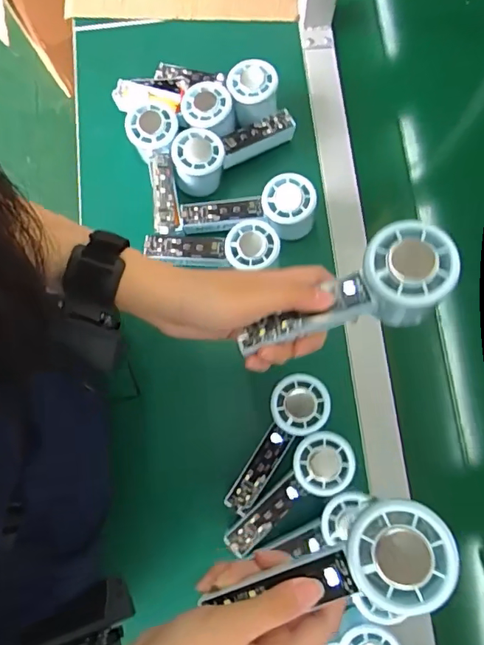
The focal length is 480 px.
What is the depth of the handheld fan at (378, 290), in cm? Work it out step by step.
Opposite edges: (246, 356), (429, 224)
Actual size: about 15.1 cm
Size in pixels = sqrt((429 - 246)^2 + (356 - 224)^2) = 226 px
Distance = focal length * actual size / size in pixels = 480 * 15.1 / 226 = 32.1 cm
